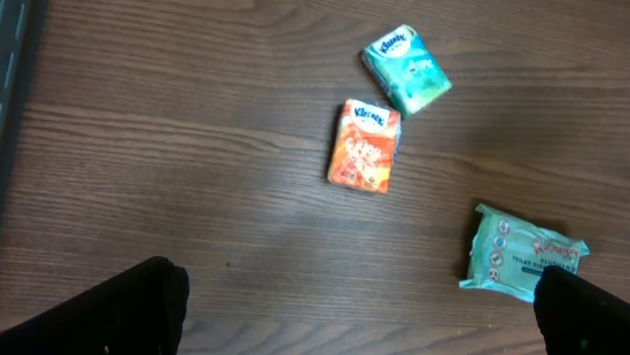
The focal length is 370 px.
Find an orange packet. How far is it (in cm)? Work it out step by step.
Location: (368, 132)
Edges: (356, 187), (374, 106)
Apparent size = √((374 - 356)² + (187 - 106)²) = 83 px
Physical size ≈ 7.1 cm
Depth = focal length · physical size / apparent size = 370 · 7.1 / 83 = 31.7 cm
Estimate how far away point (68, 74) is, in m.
0.301
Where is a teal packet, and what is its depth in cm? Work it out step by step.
Location: (515, 247)
Edges: (473, 246), (576, 270)
Apparent size = √((576 - 473)² + (270 - 246)²) = 106 px
Physical size ≈ 10.3 cm
Depth = focal length · physical size / apparent size = 370 · 10.3 / 106 = 36.0 cm
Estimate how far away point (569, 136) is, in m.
0.402
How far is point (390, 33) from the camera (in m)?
0.344
